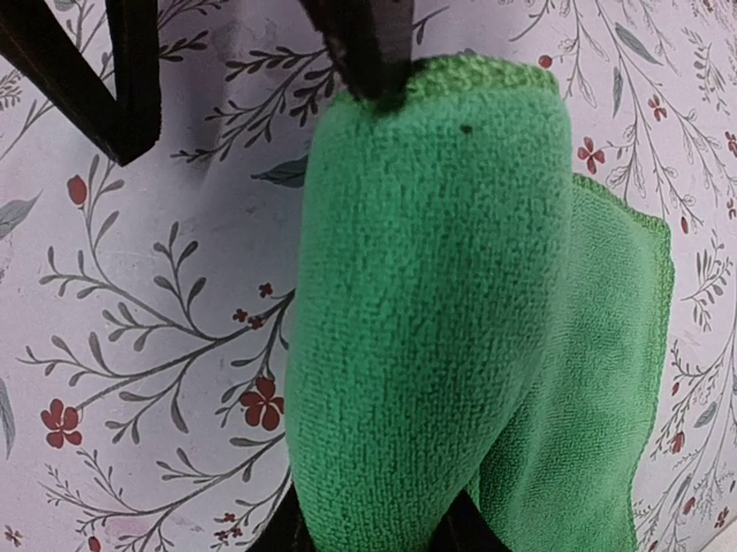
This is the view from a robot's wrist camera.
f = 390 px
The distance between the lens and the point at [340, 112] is 6.3 centimeters.
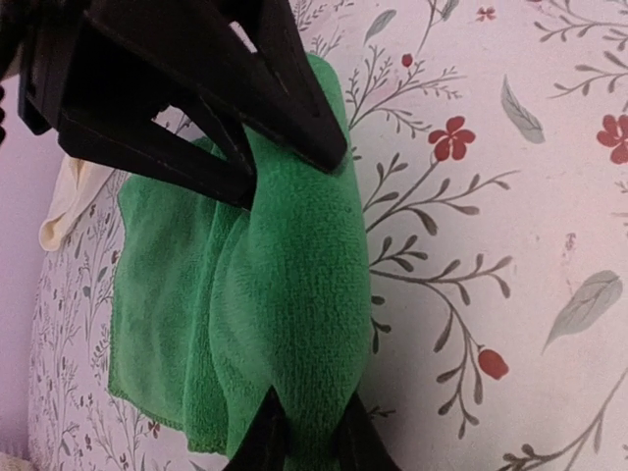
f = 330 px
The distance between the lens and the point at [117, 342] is 18.8 centimeters.
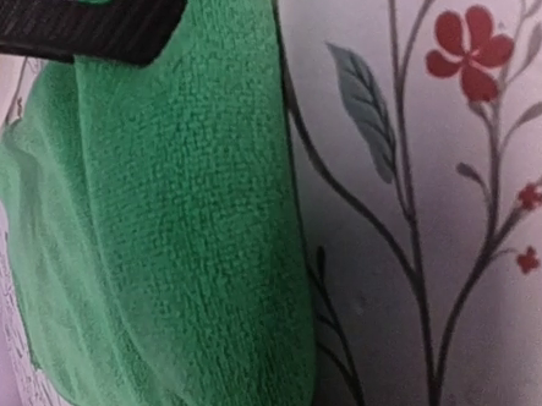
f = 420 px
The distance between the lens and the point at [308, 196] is 8.5 centimeters.
